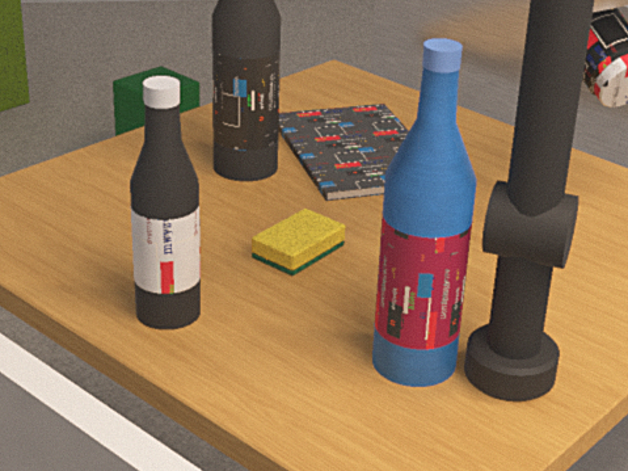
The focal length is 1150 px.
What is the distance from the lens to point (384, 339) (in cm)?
99.7

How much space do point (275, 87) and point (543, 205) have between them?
47.4 centimetres

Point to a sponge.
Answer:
(298, 242)

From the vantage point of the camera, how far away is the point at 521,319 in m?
0.96

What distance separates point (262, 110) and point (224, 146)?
0.206 ft

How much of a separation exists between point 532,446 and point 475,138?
606 millimetres

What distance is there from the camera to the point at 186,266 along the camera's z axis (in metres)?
1.04

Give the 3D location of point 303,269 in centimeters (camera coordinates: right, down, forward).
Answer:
(-1.0, 3.4, 116.7)

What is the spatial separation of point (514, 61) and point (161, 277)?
2.438 feet

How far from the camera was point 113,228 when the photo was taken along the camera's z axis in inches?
48.41

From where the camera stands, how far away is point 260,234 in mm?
1179

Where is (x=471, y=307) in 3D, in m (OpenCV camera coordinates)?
(0.153, 0.070, 1.117)

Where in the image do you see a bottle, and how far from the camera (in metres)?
[165, 215], 1.011 metres

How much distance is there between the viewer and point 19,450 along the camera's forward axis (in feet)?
2.08

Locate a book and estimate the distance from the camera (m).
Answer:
[344,147], 1.400 m

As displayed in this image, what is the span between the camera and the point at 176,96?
0.98m

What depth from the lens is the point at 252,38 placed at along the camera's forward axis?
1251 millimetres
